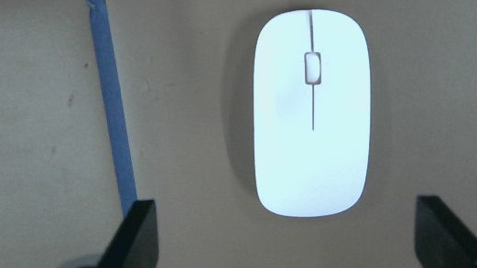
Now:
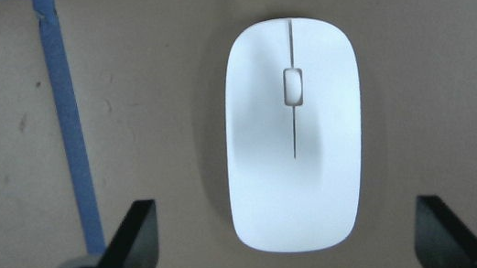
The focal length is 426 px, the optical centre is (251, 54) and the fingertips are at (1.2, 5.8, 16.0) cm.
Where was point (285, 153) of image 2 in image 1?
[304, 126]
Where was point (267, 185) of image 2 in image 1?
[288, 153]
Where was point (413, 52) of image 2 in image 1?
[415, 41]
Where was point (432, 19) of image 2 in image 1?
[432, 13]
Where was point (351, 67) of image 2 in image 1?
[363, 52]
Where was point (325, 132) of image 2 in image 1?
[340, 107]
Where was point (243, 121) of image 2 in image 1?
[268, 97]
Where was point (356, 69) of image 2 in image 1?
[367, 55]
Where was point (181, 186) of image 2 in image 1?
[209, 157]
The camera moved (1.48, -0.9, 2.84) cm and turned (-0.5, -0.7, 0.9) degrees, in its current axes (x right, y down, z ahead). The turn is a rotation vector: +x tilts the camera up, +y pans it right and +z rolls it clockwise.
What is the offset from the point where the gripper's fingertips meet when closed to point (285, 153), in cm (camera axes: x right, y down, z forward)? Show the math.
Same point in image 1: (304, 126)
Lens distortion: small
Corrected for the turn = (304, 126) rotated by (0.5, 0.7, -0.9) degrees = (310, 121)
Disparity in y = 121 - 153 = -32 px
Pixels from centre = 121 - 54 = 67 px
Depth = (focal length * move down - pixels from centre * move ahead) / disparity = (426 * (-0.9) - 67 * 2.84) / (-32) = (-383.4 - 190.28) / (-32) = -573.68 / (-32) = 17.9 cm
Right of the camera = (x - centre x) * depth / focal length = (285 - 251) * 17.9 / 426 = 1.4 cm
Down from the camera = (y - centre y) * depth / focal length = (153 - 54) * 17.9 / 426 = 4.2 cm
From the fingertips = (right, down, depth) - fingertips = (1.4, 4.2, 17.9) - (1.2, 5.8, 16.0) = (0.2, -1.6, 1.9) cm
Between the fingers? no
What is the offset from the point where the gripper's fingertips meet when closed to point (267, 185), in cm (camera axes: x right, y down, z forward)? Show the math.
Same point in image 1: (288, 153)
Lens distortion: small
Corrected for the turn = (288, 153) rotated by (0.5, 0.7, -0.9) degrees = (295, 149)
Disparity in y = 149 - 185 = -36 px
Pixels from centre = 149 - 54 = 95 px
Depth = (focal length * move down - pixels from centre * move ahead) / disparity = (426 * (-0.9) - 95 * 2.84) / (-36) = (-383.4 - 269.8) / (-36) = -653.2 / (-36) = 18.1 cm
Right of the camera = (x - centre x) * depth / focal length = (267 - 251) * 18.1 / 426 = 0.7 cm
Down from the camera = (y - centre y) * depth / focal length = (185 - 54) * 18.1 / 426 = 5.6 cm
From the fingertips = (right, down, depth) - fingertips = (0.7, 5.6, 18.1) - (1.2, 5.8, 16.0) = (-0.5, -0.2, 2.1) cm
Between the fingers? no
